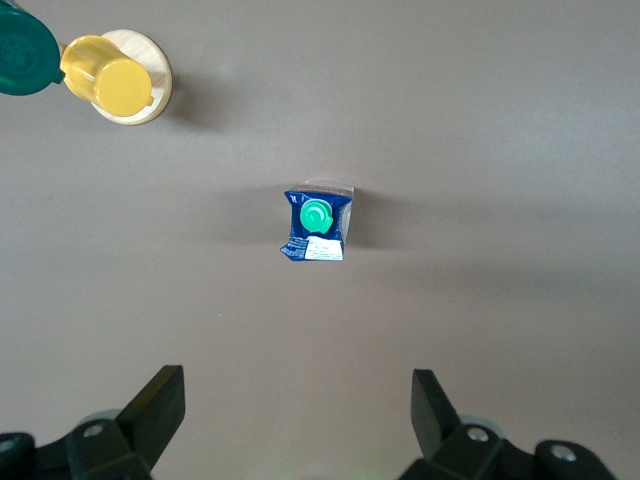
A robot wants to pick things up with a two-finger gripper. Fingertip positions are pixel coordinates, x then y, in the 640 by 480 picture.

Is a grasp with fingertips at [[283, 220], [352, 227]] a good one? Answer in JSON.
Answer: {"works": true}

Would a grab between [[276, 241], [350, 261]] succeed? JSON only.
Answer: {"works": true}

